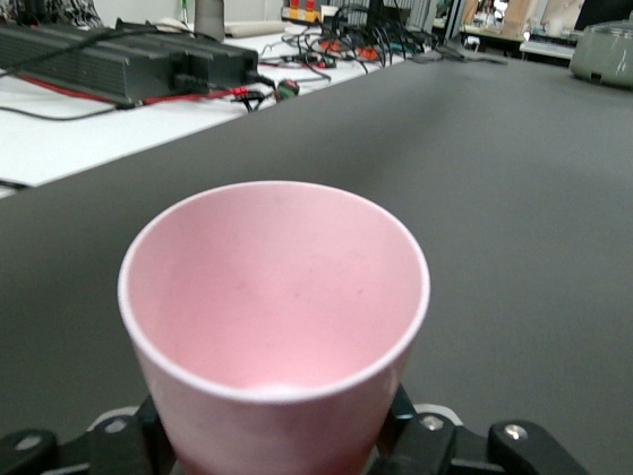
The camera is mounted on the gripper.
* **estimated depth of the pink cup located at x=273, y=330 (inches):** 6
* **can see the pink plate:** no
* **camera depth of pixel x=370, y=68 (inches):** 40
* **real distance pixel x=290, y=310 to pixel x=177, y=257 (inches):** 2
